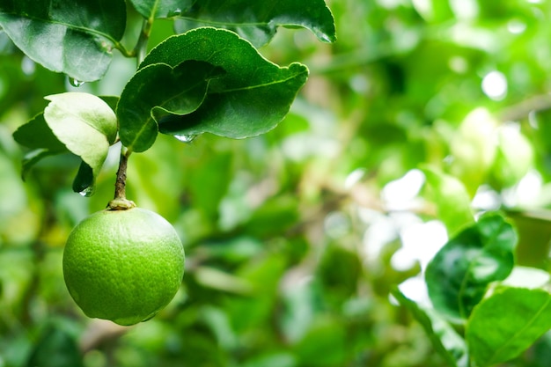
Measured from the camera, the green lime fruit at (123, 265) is 35 cm away.
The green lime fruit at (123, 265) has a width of 5 cm.
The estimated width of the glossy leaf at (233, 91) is 4 cm.
